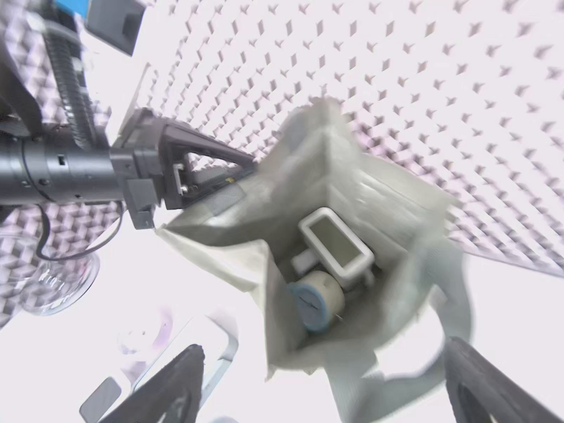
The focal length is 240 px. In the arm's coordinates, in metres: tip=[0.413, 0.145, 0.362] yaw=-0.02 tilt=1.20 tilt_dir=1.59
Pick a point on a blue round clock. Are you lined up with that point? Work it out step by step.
Blue round clock: at (310, 301)
Going straight down, the gripper lands at: (319, 419)
Gap right in the picture ≈ -0.006 m
Gap up in the picture ≈ 0.126 m
Picture right, in the arm's axes = (cos(yaw), sin(yaw)) = (cos(-0.02), sin(-0.02)) = (1.000, -0.020)
Picture up, in the arm's axes = (-sin(yaw), cos(yaw)) = (0.020, 1.000)
Move = gap right · picture right + gap up · picture up = -0.006 · (1.000, -0.020) + 0.126 · (0.020, 1.000) = (-0.003, 0.126) m
Goal = tip + move = (0.413, 0.145) + (-0.003, 0.126) = (0.410, 0.271) m
Length of the move = √((-0.003)² + 0.126²) = 0.126 m
Lined up (within 0.02 m)? 0.126 ≥ 0.02, so no
